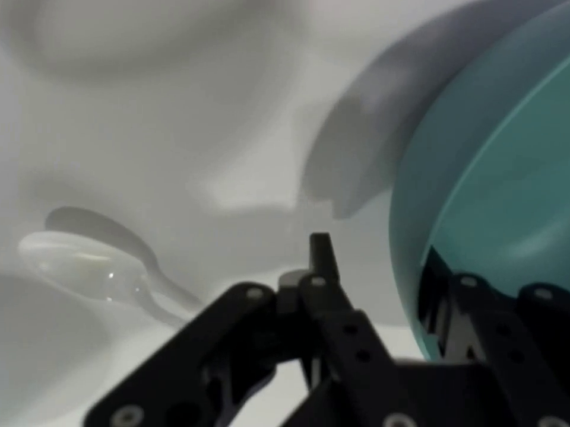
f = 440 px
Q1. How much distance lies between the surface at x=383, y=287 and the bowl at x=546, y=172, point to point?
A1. 9.8 cm.

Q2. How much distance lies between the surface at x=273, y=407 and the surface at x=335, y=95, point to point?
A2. 18.5 cm.

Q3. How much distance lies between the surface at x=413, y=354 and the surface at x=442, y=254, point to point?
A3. 7.8 cm.

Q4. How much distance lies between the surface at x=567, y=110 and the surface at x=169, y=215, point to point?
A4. 18.4 cm.

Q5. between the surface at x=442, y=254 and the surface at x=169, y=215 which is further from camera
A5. The surface at x=442, y=254.

